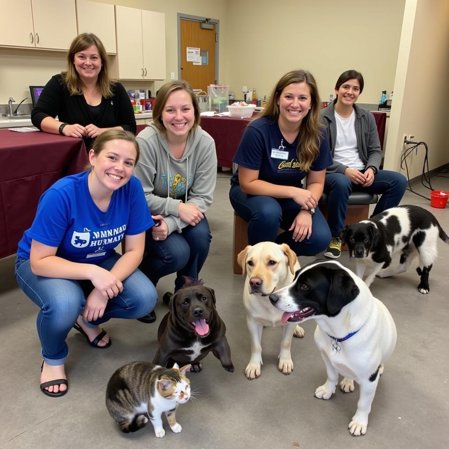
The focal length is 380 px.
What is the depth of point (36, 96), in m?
4.746
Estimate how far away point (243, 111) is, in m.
4.246
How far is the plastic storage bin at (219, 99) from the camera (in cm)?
497.3
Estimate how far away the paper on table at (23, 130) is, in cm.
246.1
